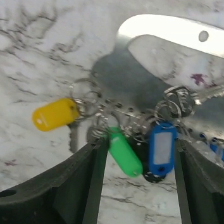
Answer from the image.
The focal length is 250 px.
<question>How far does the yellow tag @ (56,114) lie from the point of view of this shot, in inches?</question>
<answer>8.1 in</answer>
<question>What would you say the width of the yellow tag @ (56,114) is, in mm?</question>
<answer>21 mm</answer>
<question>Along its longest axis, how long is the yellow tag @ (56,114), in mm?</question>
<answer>42 mm</answer>
